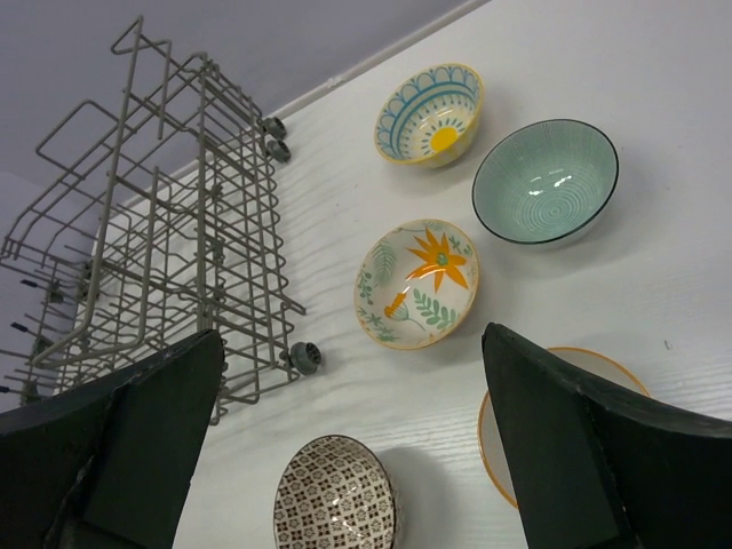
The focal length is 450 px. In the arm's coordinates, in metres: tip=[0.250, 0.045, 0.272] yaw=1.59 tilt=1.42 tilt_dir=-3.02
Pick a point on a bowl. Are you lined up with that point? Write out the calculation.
Bowl: at (428, 119)
Spot straight below the gripper: (550, 443)
Gap right in the image ≈ -0.056 m
Gap up in the image ≈ 0.348 m
Image right, in the arm's axes = (cos(yaw), sin(yaw)) = (cos(1.59), sin(1.59)) = (-0.019, 1.000)
Image up, in the arm's axes = (-sin(yaw), cos(yaw)) = (-1.000, -0.019)
Move = gap right × image right + gap up × image up = -0.056 × (-0.019, 1.000) + 0.348 × (-1.000, -0.019) = (-0.347, -0.063) m
New position = tip + move = (0.250, 0.045) + (-0.347, -0.063) = (-0.097, -0.018) m
Length of the move = √((-0.347)² + (-0.063)²) = 0.353 m
Lined up (within 0.02 m)? 0.353 ≥ 0.02, so no
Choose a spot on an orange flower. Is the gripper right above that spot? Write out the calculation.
Orange flower: at (440, 263)
Spot straight below the gripper: (550, 443)
Gap right in the image ≈ -0.064 m
Gap up in the image ≈ 0.166 m
Image right, in the arm's axes = (cos(yaw), sin(yaw)) = (cos(1.59), sin(1.59)) = (-0.019, 1.000)
Image up, in the arm's axes = (-sin(yaw), cos(yaw)) = (-1.000, -0.019)
Move = gap right × image right + gap up × image up = -0.064 × (-0.019, 1.000) + 0.166 × (-1.000, -0.019) = (-0.165, -0.067) m
New position = tip + move = (0.250, 0.045) + (-0.165, -0.067) = (0.085, -0.022) m
Length of the move = √((-0.165)² + (-0.067)²) = 0.178 m
Lined up (within 0.02 m)? 0.178 ≥ 0.02, so no
